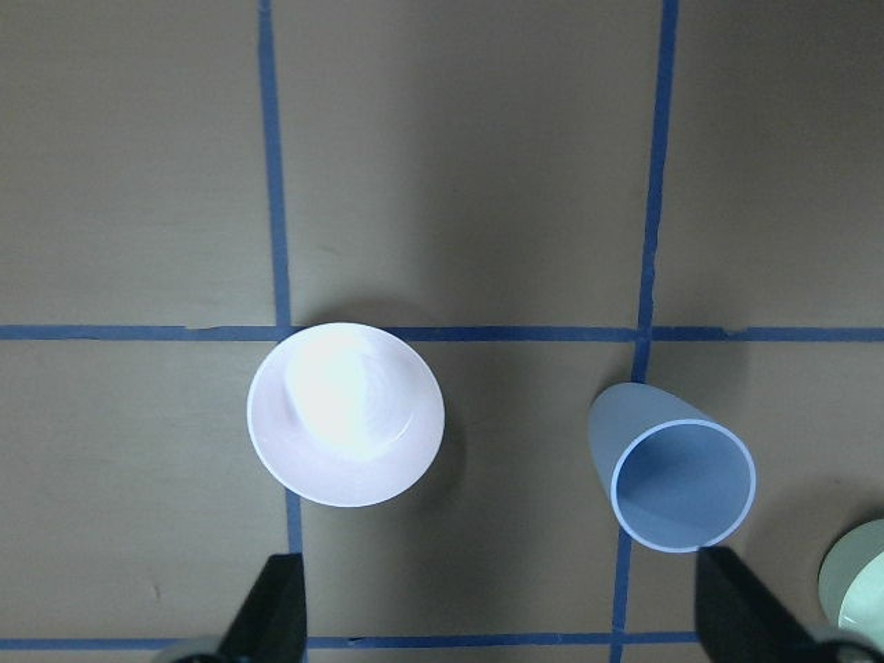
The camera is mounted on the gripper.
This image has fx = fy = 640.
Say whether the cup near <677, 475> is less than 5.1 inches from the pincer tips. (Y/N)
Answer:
N
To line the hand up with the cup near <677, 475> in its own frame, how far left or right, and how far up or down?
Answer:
5.6 inches to the right, 2.6 inches down
